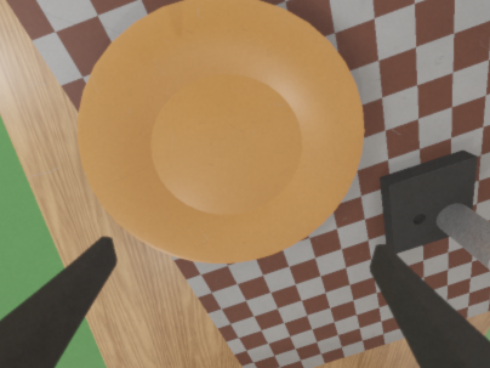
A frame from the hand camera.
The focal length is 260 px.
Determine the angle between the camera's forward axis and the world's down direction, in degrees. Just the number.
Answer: 30
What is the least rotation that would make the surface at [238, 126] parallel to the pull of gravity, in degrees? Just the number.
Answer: 90
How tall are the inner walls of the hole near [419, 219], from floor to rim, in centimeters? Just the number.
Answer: 0.5
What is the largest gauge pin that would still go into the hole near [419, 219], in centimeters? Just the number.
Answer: 1.2
